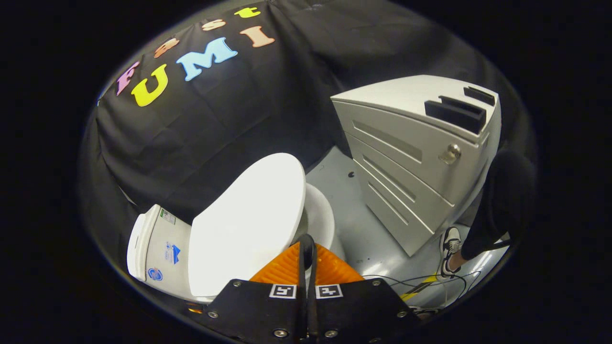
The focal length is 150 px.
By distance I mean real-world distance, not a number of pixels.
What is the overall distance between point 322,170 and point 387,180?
37.60 inches

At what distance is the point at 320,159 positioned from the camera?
139.5 cm

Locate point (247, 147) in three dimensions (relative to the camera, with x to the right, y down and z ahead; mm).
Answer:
(-432, -213, 981)

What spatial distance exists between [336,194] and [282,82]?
0.956 metres

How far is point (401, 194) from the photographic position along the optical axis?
1.013 ft

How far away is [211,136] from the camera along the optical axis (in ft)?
2.686

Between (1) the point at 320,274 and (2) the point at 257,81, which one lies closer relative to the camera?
(1) the point at 320,274

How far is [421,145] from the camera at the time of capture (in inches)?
6.87

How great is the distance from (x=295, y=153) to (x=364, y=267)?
101.7cm

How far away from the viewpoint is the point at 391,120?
0.687 feet

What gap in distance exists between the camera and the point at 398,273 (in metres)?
0.436

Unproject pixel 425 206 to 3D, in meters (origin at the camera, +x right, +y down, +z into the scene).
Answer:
(0.222, 0.072, 0.230)

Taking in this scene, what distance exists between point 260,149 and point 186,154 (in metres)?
0.547

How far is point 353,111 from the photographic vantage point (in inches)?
11.92

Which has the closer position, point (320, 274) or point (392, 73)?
point (320, 274)

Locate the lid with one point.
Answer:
(248, 224)

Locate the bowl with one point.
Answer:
(319, 217)

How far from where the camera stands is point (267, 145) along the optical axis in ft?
3.443

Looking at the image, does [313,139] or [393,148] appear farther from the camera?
[313,139]
